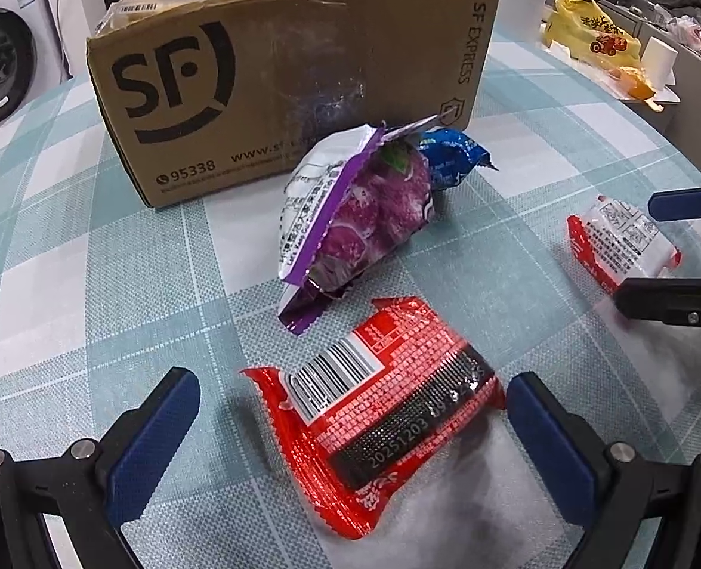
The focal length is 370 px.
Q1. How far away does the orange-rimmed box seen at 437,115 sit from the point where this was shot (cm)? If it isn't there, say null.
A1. null

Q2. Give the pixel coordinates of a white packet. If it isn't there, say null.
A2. 622,244

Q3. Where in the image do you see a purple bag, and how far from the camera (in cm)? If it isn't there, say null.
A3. 357,214, 12.7 cm

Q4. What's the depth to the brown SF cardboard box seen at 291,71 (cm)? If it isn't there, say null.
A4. 16.8 cm

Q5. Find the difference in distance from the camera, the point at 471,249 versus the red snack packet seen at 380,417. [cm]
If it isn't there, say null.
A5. 7.5 cm

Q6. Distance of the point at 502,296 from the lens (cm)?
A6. 17.7 cm

